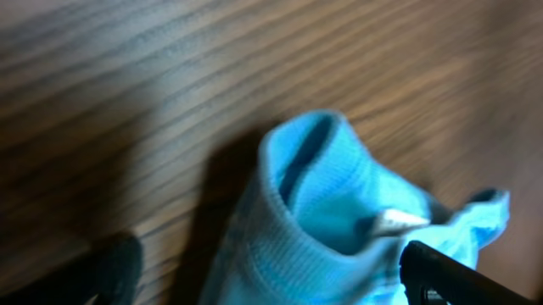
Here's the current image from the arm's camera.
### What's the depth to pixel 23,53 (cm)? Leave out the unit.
7.8

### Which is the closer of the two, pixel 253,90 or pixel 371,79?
pixel 253,90

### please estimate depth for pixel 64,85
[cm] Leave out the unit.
8.4

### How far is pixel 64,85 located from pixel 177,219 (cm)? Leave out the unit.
5.8

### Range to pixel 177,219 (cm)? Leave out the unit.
10.7

